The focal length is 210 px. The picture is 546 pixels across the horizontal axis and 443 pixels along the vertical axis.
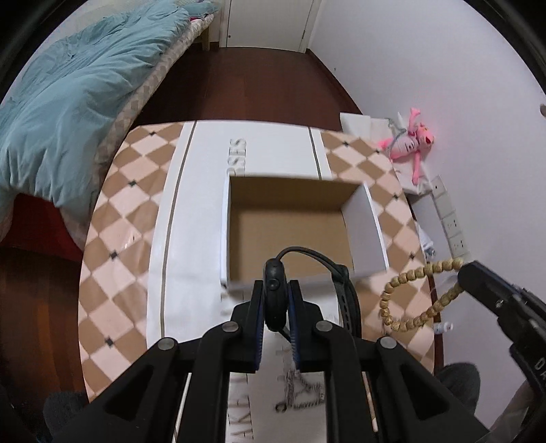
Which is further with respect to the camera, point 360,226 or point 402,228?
point 402,228

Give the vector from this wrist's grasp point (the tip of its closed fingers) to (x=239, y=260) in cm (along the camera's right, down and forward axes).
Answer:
(-4.4, 0.1, 12.9)

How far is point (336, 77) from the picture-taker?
1313mm

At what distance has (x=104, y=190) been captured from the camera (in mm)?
260

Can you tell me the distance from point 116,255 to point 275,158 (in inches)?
11.47

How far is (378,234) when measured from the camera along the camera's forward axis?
0.226 metres

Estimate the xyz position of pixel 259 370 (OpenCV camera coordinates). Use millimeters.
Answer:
(-18, 166, 210)

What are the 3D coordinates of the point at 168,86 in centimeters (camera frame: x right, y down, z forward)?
(-75.2, -102.8, 107.5)

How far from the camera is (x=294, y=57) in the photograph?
1.577 meters

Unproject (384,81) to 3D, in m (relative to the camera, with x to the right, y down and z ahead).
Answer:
(0.621, -0.854, 0.836)

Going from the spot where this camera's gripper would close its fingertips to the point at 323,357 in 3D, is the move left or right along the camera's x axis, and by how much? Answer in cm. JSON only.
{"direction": "right", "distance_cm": 1.9}

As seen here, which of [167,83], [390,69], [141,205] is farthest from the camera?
[167,83]

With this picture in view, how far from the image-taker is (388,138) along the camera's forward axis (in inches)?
30.24

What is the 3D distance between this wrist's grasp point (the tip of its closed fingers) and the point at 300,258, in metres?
0.148

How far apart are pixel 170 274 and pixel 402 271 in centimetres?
34.8

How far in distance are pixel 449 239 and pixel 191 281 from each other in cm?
91.3

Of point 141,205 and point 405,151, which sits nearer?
point 141,205

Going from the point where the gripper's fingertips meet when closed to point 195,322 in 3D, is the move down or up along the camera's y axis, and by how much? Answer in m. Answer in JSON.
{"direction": "down", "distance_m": 0.074}

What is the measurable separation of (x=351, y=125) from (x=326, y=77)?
3.536 ft

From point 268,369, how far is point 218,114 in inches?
46.48

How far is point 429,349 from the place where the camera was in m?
0.245

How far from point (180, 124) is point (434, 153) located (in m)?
0.938

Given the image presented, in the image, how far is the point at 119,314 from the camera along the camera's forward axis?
7.87 inches

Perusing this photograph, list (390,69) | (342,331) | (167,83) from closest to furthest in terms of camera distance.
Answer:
(342,331) < (390,69) < (167,83)

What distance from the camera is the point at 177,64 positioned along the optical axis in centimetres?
124.4

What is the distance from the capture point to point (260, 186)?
0.250 meters

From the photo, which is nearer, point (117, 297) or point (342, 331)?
point (342, 331)
